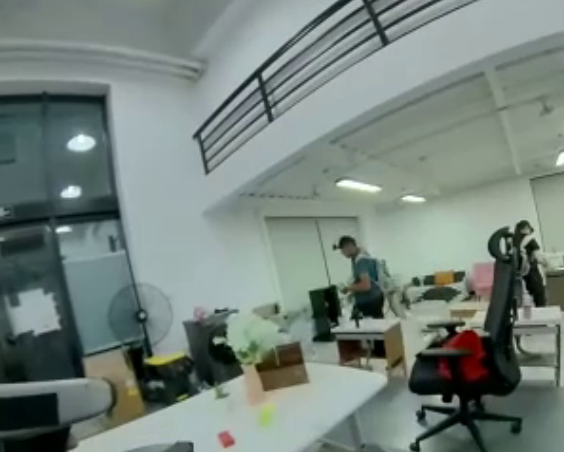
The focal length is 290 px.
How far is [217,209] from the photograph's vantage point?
459.0cm

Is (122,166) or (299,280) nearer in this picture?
(122,166)

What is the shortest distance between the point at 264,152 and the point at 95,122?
2773 mm

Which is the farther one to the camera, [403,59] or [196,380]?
[196,380]

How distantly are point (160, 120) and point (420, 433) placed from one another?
5.000m

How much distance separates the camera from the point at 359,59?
2.663 meters

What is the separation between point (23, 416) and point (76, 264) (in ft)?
13.126

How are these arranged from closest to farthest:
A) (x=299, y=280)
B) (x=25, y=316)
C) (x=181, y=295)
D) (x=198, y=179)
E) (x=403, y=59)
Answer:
(x=403, y=59) → (x=25, y=316) → (x=181, y=295) → (x=198, y=179) → (x=299, y=280)

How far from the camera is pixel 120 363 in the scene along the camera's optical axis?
2.709 m

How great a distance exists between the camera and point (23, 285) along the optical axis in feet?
8.804

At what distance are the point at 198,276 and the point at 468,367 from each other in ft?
11.837

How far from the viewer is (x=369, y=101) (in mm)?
2455

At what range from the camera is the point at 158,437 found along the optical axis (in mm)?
644

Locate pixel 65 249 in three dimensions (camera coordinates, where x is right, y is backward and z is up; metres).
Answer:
(-2.764, -3.187, -0.156)

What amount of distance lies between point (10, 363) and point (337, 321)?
16.831 feet

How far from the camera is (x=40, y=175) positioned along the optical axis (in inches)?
128.09

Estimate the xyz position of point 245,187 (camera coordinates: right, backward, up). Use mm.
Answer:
(-459, -3792, 509)

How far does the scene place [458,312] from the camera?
3761 millimetres

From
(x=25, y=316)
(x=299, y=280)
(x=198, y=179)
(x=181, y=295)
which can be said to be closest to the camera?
(x=25, y=316)

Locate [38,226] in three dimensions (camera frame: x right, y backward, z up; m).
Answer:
(-3.013, -3.011, 0.170)

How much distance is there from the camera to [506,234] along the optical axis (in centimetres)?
123.5

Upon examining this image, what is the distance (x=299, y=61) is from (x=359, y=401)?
3470 mm

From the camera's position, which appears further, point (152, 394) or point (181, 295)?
point (181, 295)
